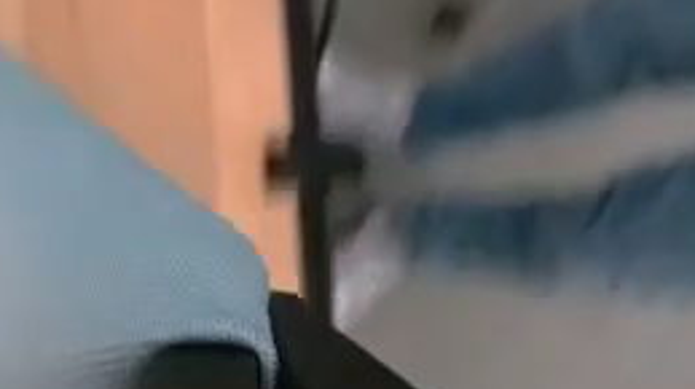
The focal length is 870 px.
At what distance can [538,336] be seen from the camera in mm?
1704

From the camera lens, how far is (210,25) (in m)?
0.425

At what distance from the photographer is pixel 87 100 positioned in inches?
15.17

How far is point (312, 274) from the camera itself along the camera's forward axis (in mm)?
455

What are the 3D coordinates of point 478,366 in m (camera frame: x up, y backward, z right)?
(-0.304, -1.614, 0.223)

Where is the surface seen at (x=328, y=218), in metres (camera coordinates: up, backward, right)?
(-0.013, -0.468, -0.012)

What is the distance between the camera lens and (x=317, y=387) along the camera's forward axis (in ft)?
0.262

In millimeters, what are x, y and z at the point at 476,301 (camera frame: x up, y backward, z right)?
(-190, -1613, 218)

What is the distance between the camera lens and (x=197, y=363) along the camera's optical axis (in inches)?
3.25

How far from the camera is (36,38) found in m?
0.371

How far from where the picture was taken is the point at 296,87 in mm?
453

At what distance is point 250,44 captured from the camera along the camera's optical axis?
439 millimetres
